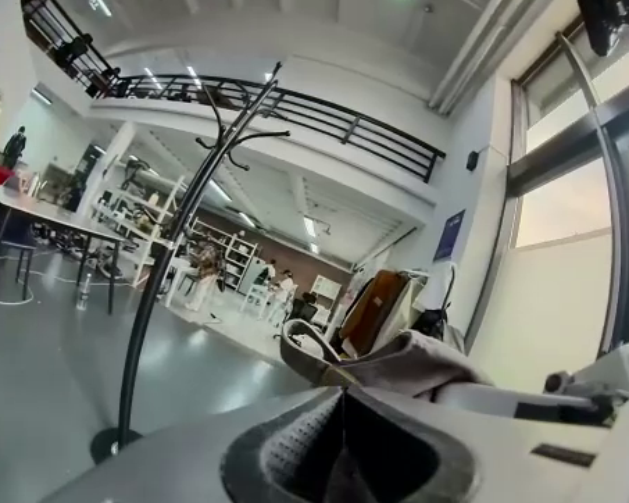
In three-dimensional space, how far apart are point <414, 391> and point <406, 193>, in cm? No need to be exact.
285
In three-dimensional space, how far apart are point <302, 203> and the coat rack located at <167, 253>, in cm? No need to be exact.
378
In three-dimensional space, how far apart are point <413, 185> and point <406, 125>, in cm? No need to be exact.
128
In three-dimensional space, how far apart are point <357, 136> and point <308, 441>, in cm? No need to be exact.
345
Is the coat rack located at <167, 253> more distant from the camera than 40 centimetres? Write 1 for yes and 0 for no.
1
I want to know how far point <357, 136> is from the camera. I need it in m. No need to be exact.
2.95
